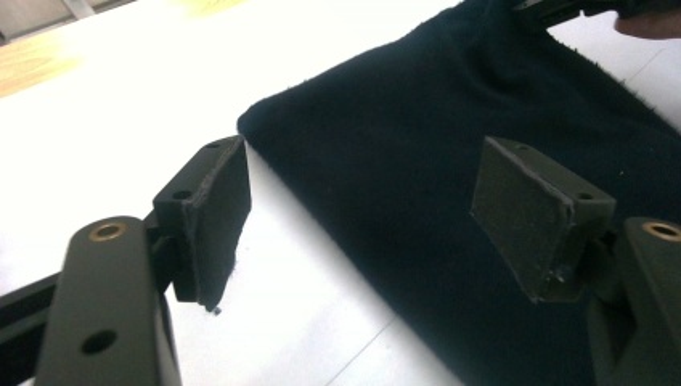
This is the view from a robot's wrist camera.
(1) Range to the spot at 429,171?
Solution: I'd say 9.0 inches.
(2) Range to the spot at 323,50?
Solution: I'd say 12.1 inches.
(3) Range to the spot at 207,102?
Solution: I'd say 10.5 inches.
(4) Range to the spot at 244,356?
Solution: I'd say 6.9 inches.
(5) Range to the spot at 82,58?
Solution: I'd say 12.2 inches.
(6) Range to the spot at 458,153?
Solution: I'd say 9.4 inches.
